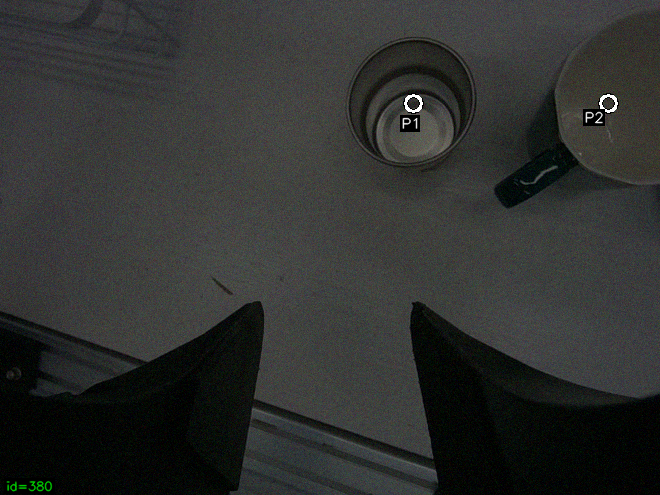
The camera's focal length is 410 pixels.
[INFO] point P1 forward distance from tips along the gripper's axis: 0.21 meters.
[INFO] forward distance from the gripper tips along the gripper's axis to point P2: 0.15 meters.
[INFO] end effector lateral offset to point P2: Right 0.17 meters.
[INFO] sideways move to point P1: Right 0.06 meters.
